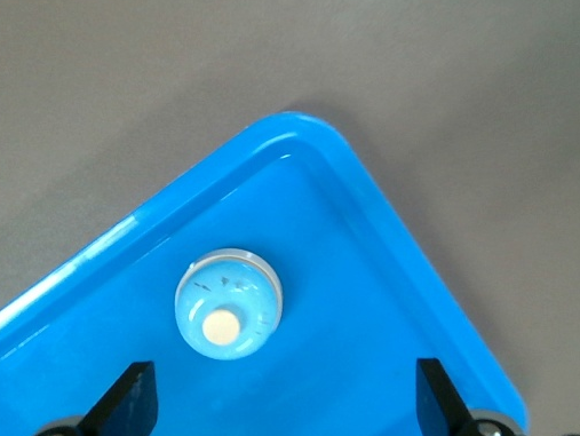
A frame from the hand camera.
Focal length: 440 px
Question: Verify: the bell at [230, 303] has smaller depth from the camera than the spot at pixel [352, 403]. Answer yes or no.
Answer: Yes

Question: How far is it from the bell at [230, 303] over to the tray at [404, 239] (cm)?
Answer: 10

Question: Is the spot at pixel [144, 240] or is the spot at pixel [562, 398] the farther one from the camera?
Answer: spot at pixel [562, 398]

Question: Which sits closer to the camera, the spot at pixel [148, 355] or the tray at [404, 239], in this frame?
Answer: tray at [404, 239]

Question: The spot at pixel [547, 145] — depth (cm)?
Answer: 26

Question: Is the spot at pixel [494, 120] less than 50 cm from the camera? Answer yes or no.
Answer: Yes

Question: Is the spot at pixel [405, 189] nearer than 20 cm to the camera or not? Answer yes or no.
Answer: No

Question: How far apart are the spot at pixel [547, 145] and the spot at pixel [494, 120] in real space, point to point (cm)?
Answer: 4

